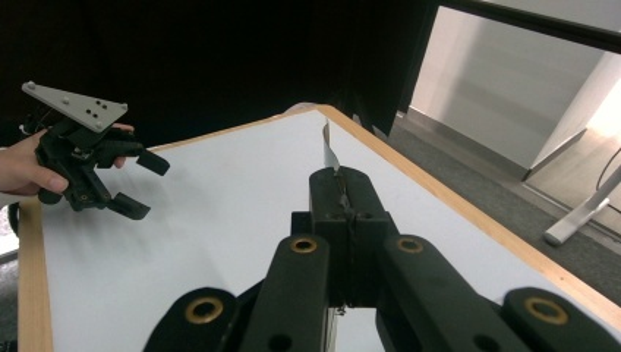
If you measured straight from pixel 264,179 to pixel 440,220 with a ruler, what would you get, in centimetres? Use a full sentence. -> The straight-line distance between pixel 264,179 and pixel 440,220 is 27 centimetres.
Q: distance between pixel 232,107 and pixel 554,65, in centimetres? Use a full sentence. -> A string stretched from pixel 232,107 to pixel 554,65 would measure 137 centimetres.
Which one's nearer, pixel 264,179 or pixel 394,107? Use a full sentence. -> Comparing how far pixel 264,179 and pixel 394,107 are from the camera, the nearer is pixel 264,179.
distance from camera to pixel 232,107, in centimetres? Use a full sentence. -> Pixel 232,107 is at a depth of 137 centimetres.
Pixel 554,65 or pixel 59,103, farther from camera? Use a full sentence. -> As for pixel 554,65 and pixel 59,103, the farther away is pixel 554,65.
What distance is pixel 440,220 from the camera at, in centimetres? Use a full sentence. -> Pixel 440,220 lies at roughly 46 centimetres from the camera.
Is the gap between the camera and pixel 615,238 smaller than 60 centimetres? -> No
